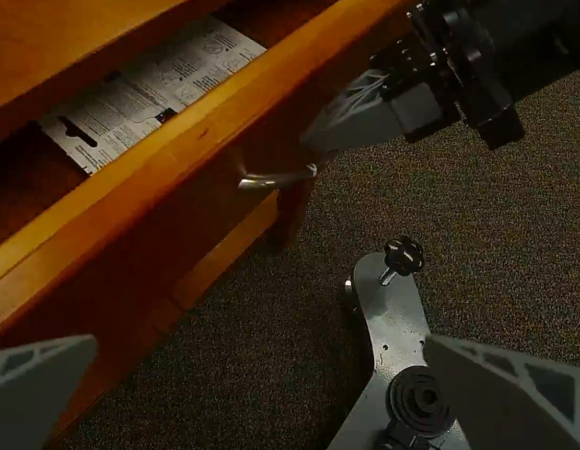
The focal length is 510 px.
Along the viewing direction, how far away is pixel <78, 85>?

22.9 cm

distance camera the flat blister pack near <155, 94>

30.9 cm

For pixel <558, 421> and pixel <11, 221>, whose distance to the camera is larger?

pixel <11, 221>

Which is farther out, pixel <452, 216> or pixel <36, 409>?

pixel <452, 216>

